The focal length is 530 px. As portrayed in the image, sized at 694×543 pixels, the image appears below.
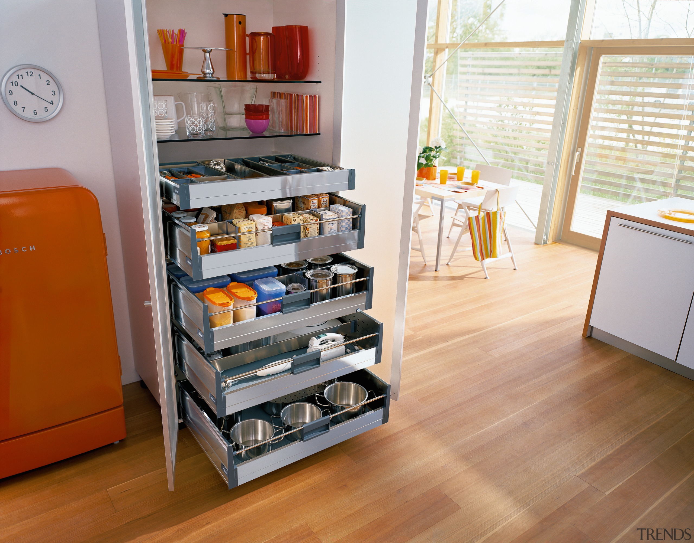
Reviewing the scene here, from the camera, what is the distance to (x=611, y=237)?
319 cm

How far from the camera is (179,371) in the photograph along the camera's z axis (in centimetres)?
228

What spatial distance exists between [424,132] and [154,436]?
18.5ft

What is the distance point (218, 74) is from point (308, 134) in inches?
19.0

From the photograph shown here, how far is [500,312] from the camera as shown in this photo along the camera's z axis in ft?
12.5

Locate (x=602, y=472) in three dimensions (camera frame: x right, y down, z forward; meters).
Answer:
(1.09, 0.86, 2.24)

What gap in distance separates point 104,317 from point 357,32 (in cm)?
149

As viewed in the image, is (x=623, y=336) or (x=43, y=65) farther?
(x=623, y=336)

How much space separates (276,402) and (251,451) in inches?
11.0

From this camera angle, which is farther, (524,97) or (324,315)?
(524,97)

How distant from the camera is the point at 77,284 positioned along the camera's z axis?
77.3 inches

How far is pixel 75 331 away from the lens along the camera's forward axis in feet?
6.57

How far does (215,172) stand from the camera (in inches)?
80.2

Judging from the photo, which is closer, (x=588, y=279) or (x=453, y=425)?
(x=453, y=425)

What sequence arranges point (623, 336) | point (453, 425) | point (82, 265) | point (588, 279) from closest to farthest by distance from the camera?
1. point (82, 265)
2. point (453, 425)
3. point (623, 336)
4. point (588, 279)

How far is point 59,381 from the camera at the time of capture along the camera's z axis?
6.63 ft

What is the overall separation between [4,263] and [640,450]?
2.70 metres

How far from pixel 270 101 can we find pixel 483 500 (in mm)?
1894

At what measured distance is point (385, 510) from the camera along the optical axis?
6.53 ft

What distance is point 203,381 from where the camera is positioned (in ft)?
6.38

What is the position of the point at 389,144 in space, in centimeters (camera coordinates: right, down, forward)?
(18, -55, 229)

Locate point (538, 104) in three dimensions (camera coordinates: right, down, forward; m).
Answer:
(1.98, -1.73, 5.45)

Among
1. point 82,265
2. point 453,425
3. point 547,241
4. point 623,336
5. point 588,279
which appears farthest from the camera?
point 547,241
